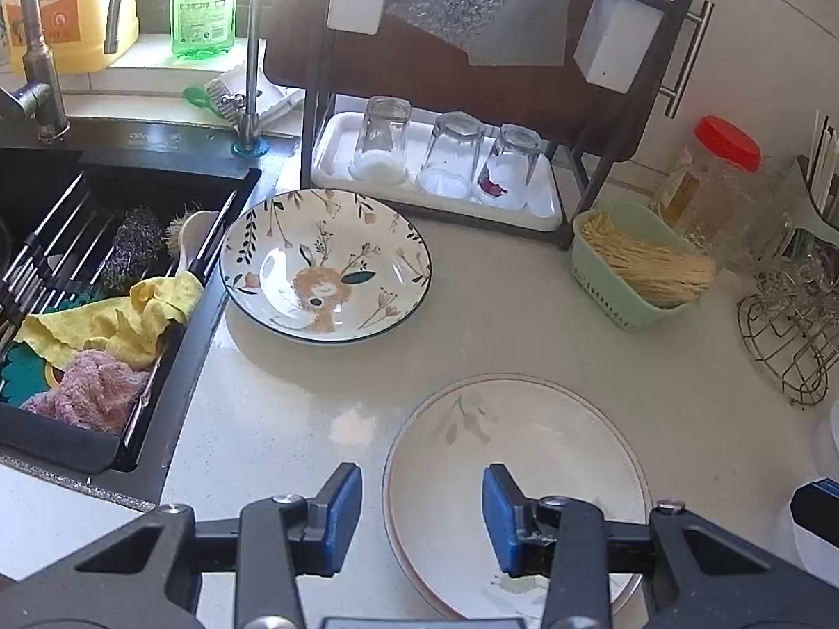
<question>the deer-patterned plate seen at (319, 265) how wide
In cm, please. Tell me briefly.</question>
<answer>The deer-patterned plate seen at (319, 265) measures 18.1 cm across.</answer>
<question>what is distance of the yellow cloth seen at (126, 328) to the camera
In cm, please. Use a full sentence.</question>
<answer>The yellow cloth seen at (126, 328) appears at a camera distance of 42.2 cm.</answer>
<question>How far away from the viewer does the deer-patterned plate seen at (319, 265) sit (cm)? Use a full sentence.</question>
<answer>Looking through the camera, the deer-patterned plate seen at (319, 265) is about 45.3 cm away.</answer>
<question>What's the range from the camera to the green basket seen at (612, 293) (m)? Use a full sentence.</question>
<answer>The range from the camera to the green basket seen at (612, 293) is 0.467 m.</answer>
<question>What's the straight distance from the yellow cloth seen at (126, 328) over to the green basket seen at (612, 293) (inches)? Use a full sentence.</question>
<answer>A string stretched from the yellow cloth seen at (126, 328) to the green basket seen at (612, 293) would measure 17.8 in.</answer>
